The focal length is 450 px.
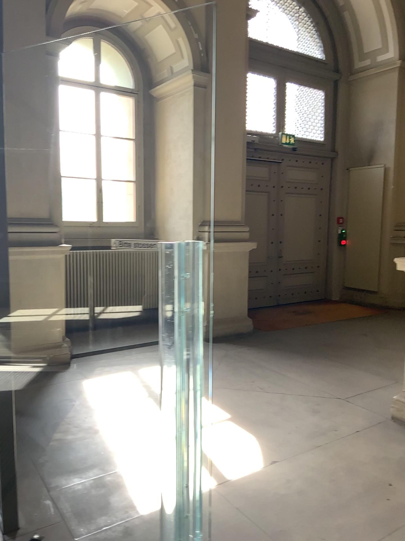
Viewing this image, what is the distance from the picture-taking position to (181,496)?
160cm

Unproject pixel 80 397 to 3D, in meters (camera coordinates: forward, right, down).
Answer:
(3.94, -1.07, 1.16)

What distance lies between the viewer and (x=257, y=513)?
8.07ft

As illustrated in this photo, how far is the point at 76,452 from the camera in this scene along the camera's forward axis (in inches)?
121

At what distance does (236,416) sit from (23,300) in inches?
100

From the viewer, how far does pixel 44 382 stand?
4.29 meters

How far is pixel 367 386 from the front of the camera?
14.2 ft

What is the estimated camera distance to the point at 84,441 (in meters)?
3.22

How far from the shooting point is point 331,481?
9.06 feet

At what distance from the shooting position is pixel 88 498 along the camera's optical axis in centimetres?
257

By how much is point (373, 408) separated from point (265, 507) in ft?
5.78

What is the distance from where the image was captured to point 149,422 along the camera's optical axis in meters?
3.53

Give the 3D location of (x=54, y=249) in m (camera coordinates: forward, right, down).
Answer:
(4.77, -1.56, -0.16)

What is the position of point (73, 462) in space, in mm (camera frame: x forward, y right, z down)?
(2947, -838, 1297)

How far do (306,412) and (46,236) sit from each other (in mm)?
3070

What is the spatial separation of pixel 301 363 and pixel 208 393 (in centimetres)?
136
